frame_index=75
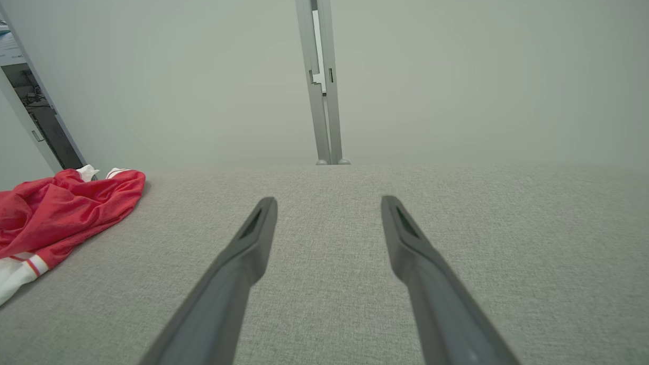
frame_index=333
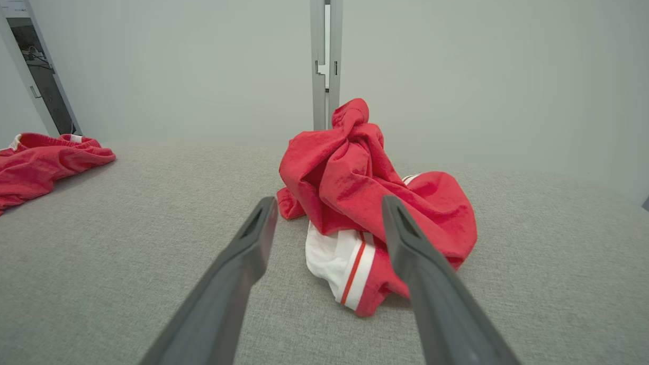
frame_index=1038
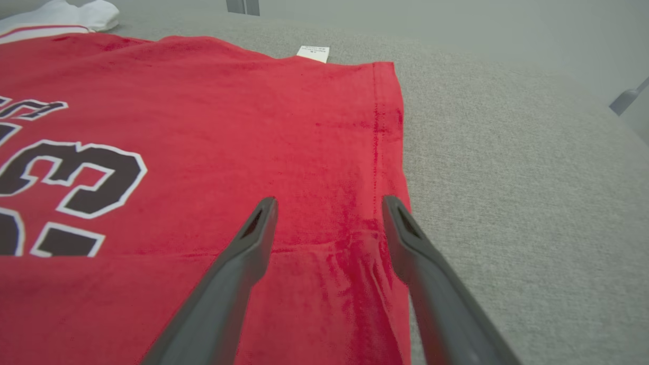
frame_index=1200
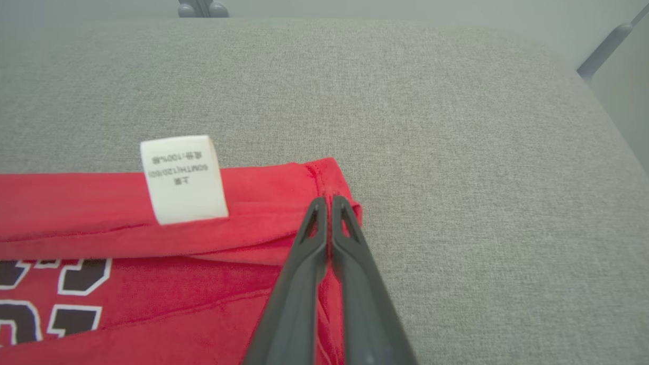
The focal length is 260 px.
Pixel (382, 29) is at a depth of 29.4 centimeters.
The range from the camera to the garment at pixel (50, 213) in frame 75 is 31.3 centimeters.
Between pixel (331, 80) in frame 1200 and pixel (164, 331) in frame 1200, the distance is 22.4 centimeters.
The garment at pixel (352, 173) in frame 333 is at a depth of 22.5 centimeters.
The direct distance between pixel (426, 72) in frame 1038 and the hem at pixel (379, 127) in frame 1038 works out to 12.8 centimeters.
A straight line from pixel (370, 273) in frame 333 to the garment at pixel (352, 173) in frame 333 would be 8.2 centimeters long.
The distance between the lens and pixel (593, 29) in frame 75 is 54.5 centimeters.
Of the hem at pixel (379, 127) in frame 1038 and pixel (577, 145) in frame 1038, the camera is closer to the hem at pixel (379, 127) in frame 1038.
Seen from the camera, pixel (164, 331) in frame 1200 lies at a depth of 13.6 centimeters.
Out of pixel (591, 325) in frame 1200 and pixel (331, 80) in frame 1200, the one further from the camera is pixel (331, 80) in frame 1200.
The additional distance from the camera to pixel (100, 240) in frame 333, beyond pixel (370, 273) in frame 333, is 8.0 centimeters.
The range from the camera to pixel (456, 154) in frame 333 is 77.0 centimeters.
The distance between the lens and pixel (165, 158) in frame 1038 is 14.8 centimeters.
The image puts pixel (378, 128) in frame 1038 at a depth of 16.9 centimeters.
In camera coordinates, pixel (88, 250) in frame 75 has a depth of 33.2 centimeters.
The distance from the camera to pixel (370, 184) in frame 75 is 39.6 centimeters.
